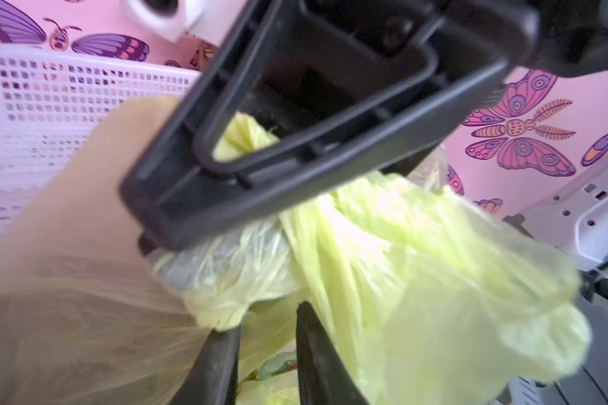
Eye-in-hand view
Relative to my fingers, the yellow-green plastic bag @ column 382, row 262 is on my right.
